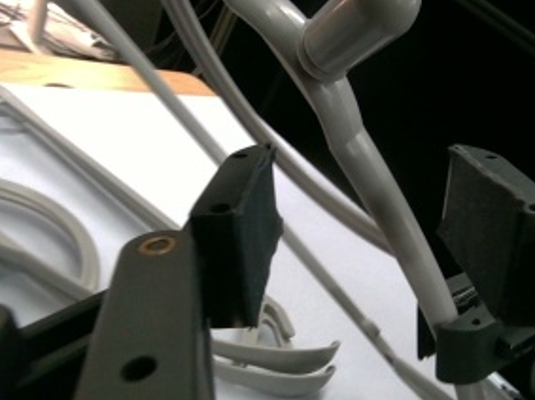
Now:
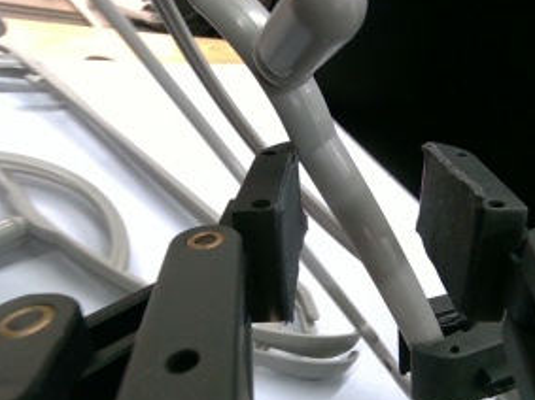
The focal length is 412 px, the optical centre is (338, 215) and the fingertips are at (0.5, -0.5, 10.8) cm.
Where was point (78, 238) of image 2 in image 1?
[45, 258]
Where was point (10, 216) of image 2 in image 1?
out of view
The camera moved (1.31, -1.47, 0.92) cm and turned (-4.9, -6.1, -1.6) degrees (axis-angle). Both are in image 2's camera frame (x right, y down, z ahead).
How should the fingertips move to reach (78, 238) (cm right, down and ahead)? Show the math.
Same point in image 1: (45, 258)
Lens distortion: small
Without the rotation = (45, 258) rotated by (4.9, 6.1, 1.6) degrees = (107, 214)
Parallax in x = 107 - 78 = 29 px
Pixels from centre = 107 - 338 = -231 px
Depth = (focal length × move right - pixels from centre × move ahead) / parallax = (412 × 1.31 - (-231) × 0.92) / 29 = (539.72 - (-212.52)) / 29 = 752.24 / 29 = 25.9 cm
Right of the camera ≈ -16.5 cm
Down from the camera ≈ 1.5 cm
From the fingertips = (right, down, depth) - fingertips = (-16.5, 1.5, 25.9) - (0.5, -0.5, 10.8) = (-17.0, 2.0, 15.1) cm
Would closing now pinch that exact spot? no
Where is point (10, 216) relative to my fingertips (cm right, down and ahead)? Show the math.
Same point in image 1: out of view, so can't triangulate
Depth by eye ≈ 25.5 cm
Right of the camera ≈ -20.6 cm
Down from the camera ≈ 0.0 cm
From the fingertips = (right, down, depth) - fingertips = (-20.6, 0.0, 25.5) - (0.5, -0.5, 10.8) = (-21.1, 0.5, 14.7) cm
Would closing now pinch that exact spot? no
